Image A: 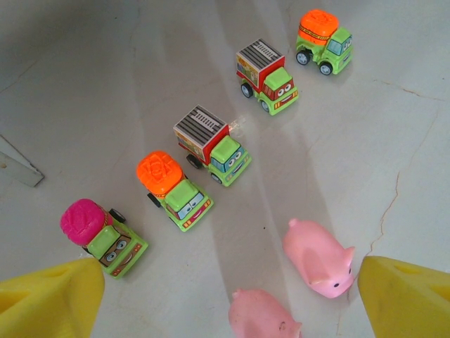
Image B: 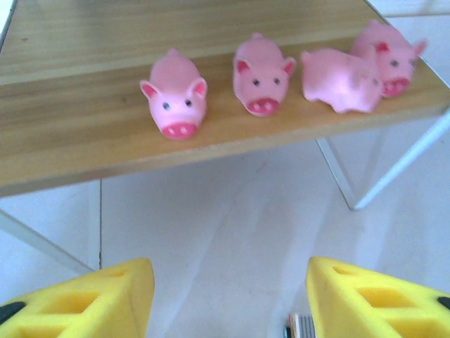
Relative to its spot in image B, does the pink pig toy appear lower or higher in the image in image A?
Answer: Lower
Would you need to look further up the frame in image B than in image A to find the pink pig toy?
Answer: Yes
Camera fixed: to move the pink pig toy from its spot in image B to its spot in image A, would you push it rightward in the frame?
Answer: Yes
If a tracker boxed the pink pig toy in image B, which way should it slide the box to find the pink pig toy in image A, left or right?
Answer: Right
